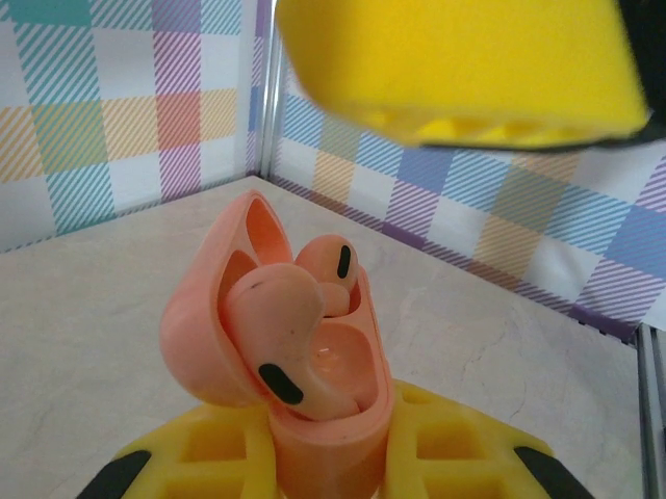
Say the depth of the spot at (548, 216).
A: 408 mm B: 262 mm C: 634 mm
C
distance camera the orange charging case at (312, 416)
A: 34 mm B: 61 mm C: 108 mm
B
How far does the orange charging case at (312, 416) sit from the spot at (588, 217)?
A: 675 mm B: 135 mm C: 395 mm D: 231 mm
A
Which is at less depth: the spot at (251, 138) or the spot at (588, 217)?
A: the spot at (588, 217) B: the spot at (251, 138)
A
Work out how far the spot at (629, 300) is from the spot at (536, 320).
A: 168 mm B: 118 mm
A
